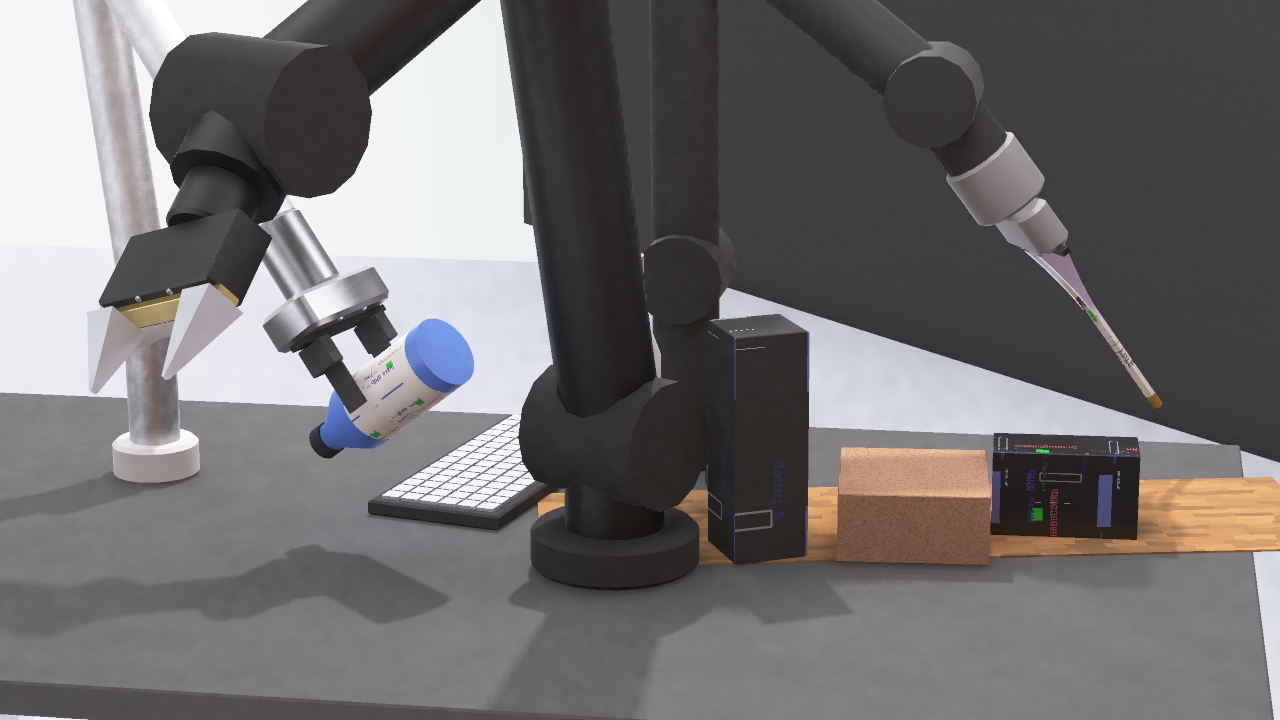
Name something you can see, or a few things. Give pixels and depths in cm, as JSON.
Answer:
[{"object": "keyboard", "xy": [468, 484], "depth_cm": 252.3}, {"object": "bottle", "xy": [397, 388], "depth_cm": 232.1}]

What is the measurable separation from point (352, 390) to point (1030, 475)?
1.945 feet

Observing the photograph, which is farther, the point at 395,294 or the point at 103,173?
the point at 395,294

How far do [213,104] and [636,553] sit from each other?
0.555 metres

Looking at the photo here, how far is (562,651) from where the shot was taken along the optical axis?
7.088 ft

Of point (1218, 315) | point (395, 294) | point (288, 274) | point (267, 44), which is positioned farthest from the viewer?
point (395, 294)

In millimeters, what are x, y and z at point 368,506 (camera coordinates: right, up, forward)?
(-245, -132, 2491)

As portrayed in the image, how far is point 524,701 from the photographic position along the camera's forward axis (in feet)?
6.762

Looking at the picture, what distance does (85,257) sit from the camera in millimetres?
7355

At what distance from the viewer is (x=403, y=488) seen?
8.245 feet

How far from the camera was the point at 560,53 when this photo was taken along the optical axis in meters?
2.150

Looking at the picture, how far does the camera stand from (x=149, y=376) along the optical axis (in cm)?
256.9

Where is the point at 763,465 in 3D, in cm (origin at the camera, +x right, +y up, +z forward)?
(10.5, -8.9, 233.4)

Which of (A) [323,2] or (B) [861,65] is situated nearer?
(A) [323,2]

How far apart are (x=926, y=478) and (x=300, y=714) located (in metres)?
0.612

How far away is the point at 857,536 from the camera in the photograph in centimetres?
234.8

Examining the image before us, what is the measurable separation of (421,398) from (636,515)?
207 mm

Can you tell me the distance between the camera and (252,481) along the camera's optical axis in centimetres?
259.3
